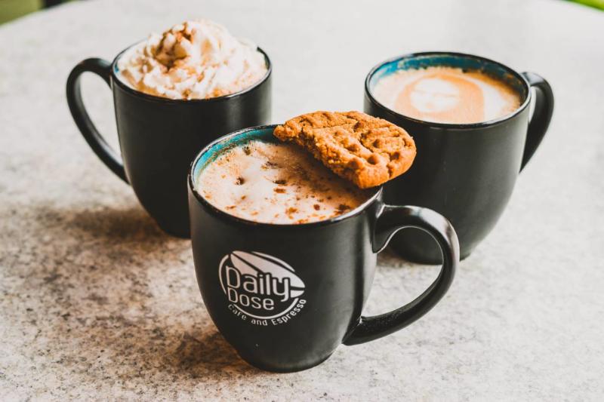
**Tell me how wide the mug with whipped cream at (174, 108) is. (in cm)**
10.3

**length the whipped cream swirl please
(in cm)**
8.3

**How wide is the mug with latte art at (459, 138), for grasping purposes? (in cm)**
11.3

